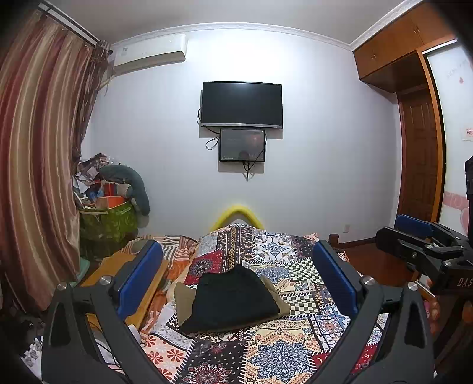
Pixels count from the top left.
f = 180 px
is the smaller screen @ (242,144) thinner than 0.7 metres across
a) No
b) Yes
b
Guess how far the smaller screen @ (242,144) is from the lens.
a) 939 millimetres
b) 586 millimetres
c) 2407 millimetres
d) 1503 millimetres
d
